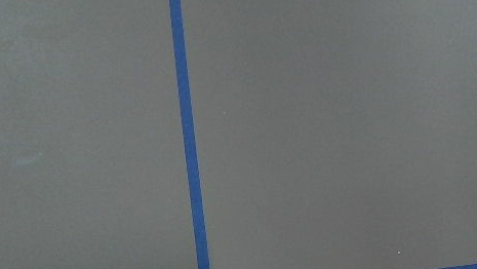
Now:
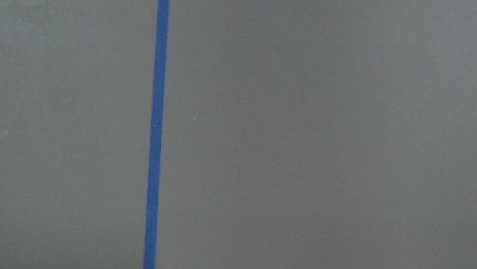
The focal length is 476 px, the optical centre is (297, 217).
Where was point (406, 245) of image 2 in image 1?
[455, 205]
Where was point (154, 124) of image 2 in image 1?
[187, 124]
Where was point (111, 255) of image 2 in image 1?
[165, 259]
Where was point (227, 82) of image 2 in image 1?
[252, 71]
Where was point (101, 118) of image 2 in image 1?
[133, 126]
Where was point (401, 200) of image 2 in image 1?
[442, 162]
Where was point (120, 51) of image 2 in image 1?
[142, 57]
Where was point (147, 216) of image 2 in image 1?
[194, 215]
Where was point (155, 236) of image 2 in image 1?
[205, 234]
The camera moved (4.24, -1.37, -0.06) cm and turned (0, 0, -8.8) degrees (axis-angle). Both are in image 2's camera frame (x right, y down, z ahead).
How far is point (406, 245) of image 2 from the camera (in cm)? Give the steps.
Same point in image 1: (455, 205)
Lens distortion: small
Without the rotation = (455, 205) rotated by (0, 0, 8.8) degrees = (455, 229)
Disparity in x = 455 - 406 = 49 px
Pixels from centre = 455 - 297 = 158 px
Depth = (focal length * move right - pixels from centre * move ahead) / disparity = (476 * 4.24 - 158 * (-0.06)) / 49 = (2018.24 - (-9.48)) / 49 = 2027.72 / 49 = 41.4 cm
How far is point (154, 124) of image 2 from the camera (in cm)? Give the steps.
Same point in image 1: (187, 124)
Lens distortion: small
Without the rotation = (187, 124) rotated by (0, 0, 8.8) degrees = (203, 108)
Disparity in x = 203 - 154 = 49 px
Pixels from centre = 203 - 297 = -94 px
Depth = (focal length * move right - pixels from centre * move ahead) / disparity = (476 * 4.24 - (-94) * (-0.06)) / 49 = (2018.24 - 5.64) / 49 = 2012.6 / 49 = 41.1 cm
